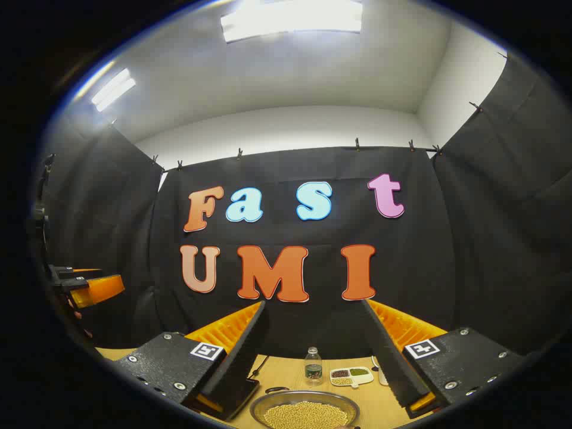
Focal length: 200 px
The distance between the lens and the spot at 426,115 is 169.6 cm.
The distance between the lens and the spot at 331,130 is 205.2 cm.
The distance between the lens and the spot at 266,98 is 219.9 cm.
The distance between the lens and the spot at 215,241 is 96.6 cm.
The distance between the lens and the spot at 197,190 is 105.1 cm.
